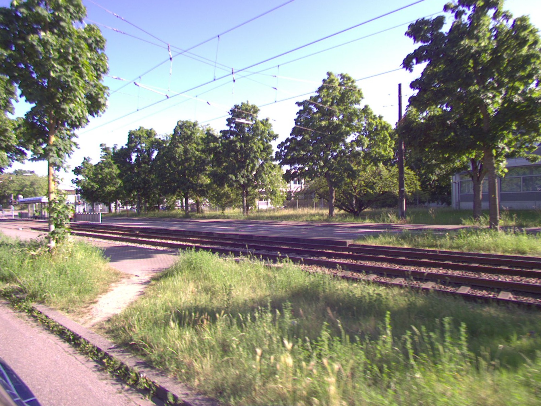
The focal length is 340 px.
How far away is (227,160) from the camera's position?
4044 cm

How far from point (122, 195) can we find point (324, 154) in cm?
4625

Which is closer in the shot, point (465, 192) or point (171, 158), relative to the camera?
point (465, 192)

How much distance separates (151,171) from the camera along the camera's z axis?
5505 cm

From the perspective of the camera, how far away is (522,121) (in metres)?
10.9

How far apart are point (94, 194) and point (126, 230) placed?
55.2 m

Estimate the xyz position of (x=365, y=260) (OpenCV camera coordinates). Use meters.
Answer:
(2.82, 1.67, 10.06)

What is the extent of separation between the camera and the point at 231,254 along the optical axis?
12.0 meters

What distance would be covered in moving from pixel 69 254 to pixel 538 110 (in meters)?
13.8

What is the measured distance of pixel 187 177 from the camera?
158 feet

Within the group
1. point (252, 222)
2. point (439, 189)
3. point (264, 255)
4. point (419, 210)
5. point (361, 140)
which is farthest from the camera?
point (439, 189)

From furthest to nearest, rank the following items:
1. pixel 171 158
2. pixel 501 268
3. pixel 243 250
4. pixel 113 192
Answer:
pixel 113 192 > pixel 171 158 > pixel 243 250 > pixel 501 268

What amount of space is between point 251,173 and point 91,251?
3064 centimetres

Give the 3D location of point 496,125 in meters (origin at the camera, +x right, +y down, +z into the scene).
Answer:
(7.47, -2.48, 11.17)

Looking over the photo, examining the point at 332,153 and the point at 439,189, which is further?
the point at 439,189

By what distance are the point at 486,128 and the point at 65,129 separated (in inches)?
515

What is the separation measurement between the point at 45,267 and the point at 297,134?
25.3 m

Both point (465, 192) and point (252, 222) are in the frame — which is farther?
point (465, 192)

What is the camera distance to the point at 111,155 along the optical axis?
53584 millimetres

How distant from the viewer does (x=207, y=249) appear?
12.7m

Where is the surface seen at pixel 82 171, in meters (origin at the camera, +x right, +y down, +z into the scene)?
(-38.21, -6.28, 68.55)

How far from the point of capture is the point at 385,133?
28911 mm

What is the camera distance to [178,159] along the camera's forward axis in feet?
147
